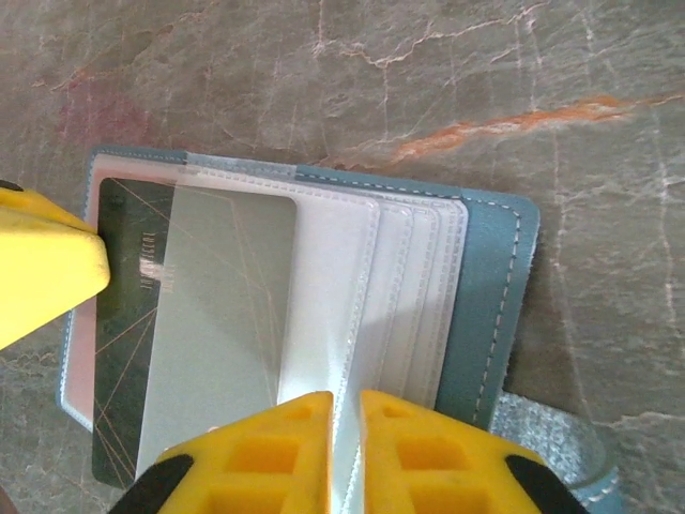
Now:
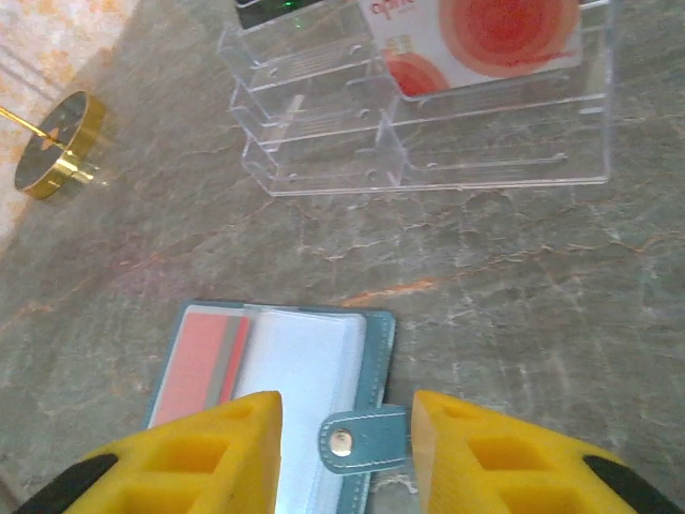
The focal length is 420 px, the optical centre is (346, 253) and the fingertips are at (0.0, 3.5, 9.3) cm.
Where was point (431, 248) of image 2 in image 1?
[619, 32]
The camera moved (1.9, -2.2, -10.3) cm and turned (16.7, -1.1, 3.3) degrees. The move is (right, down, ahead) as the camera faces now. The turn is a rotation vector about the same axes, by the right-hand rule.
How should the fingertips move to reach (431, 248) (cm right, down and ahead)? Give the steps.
Same point in image 1: (619, 32)
Lens distortion: small
With the camera's turn undone = (619, 32) rotated by (-16.7, 1.1, -3.3) degrees = (593, 156)
Parallax in x = 593 − 431 = 162 px
Pixels from centre = 593 − 346 = 247 px
Depth = (focal length × move right − pixels from centre × move ahead) ÷ parallax = (420 × 1.9 − 247 × (-10.3)) ÷ 162 = (798 − (-2544.1)) ÷ 162 = 3342.1 ÷ 162 = 20.6 cm
Right of the camera = (x − centre x) × depth ÷ focal length = (431 − 346) × 20.6 ÷ 420 = 4.2 cm
Down from the camera = (y − centre y) × depth ÷ focal length = (248 − 253) × 20.6 ÷ 420 = -0.2 cm
From the fingertips = (right, down, depth) − fingertips = (4.2, -0.2, 20.6) − (0.0, 3.5, 9.3) = (4.2, -3.7, 11.3) cm
Is that point where the fingertips would close? no
